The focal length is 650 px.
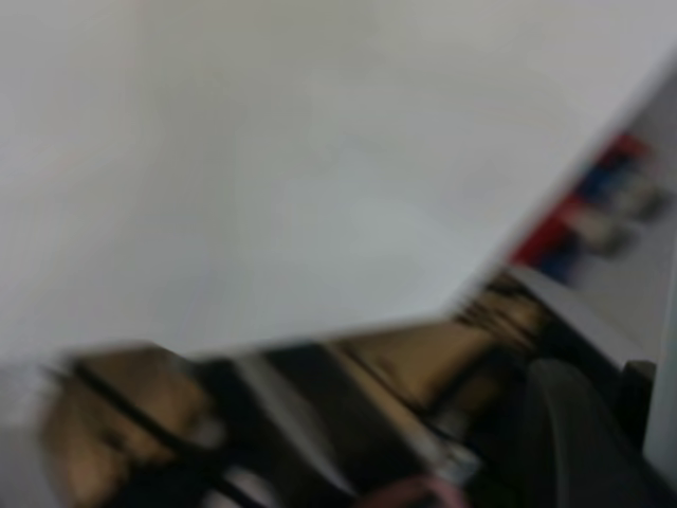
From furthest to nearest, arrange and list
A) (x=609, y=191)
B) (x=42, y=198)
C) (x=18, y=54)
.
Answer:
(x=609, y=191)
(x=42, y=198)
(x=18, y=54)

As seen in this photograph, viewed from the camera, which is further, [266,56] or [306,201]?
[306,201]

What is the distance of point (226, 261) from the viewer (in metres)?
0.408

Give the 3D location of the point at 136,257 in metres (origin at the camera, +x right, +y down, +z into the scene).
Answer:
(-0.114, -0.002, 0.356)

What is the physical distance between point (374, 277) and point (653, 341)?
39.79 inches

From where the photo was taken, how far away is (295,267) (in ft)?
1.489

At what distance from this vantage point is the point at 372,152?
424mm

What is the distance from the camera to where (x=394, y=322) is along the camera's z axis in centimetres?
59.9

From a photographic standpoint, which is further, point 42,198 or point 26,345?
point 26,345

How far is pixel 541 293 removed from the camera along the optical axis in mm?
1463

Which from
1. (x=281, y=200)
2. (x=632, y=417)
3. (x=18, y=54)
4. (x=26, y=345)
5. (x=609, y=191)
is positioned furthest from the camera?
(x=609, y=191)

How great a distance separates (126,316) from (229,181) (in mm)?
102

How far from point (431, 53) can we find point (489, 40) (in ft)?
0.161

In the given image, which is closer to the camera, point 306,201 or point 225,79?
point 225,79

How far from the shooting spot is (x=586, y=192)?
1.343 m

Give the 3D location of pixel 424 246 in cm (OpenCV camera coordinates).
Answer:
(6.6, -1.3, 53.9)

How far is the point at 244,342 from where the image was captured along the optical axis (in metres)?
0.477

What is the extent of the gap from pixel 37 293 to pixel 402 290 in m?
0.314

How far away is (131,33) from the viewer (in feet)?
0.884

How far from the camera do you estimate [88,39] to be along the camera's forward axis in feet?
0.850

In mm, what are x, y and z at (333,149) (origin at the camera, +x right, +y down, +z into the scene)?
(-7, -69, 401)

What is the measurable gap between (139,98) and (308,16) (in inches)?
3.69

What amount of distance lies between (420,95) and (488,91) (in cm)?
6.5
